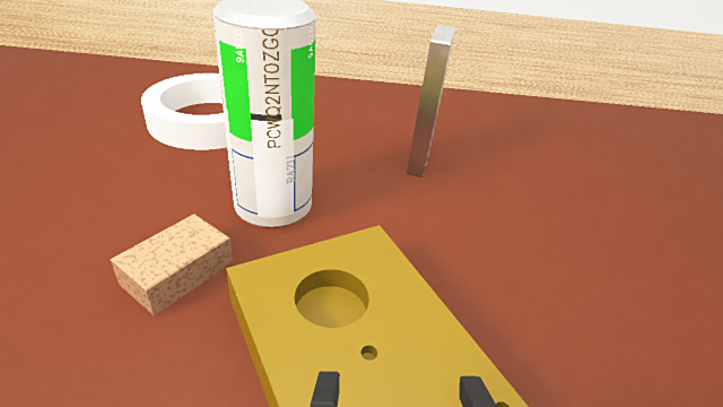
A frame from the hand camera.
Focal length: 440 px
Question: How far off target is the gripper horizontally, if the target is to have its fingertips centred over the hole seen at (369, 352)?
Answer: approx. 0.045 m

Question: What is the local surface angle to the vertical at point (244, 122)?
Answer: approx. 0°

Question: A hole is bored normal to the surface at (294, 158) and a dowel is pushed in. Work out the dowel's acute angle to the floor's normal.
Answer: approx. 90°

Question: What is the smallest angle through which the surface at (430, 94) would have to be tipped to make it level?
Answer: approx. 90°

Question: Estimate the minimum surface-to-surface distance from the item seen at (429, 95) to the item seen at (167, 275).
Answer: approx. 0.160 m

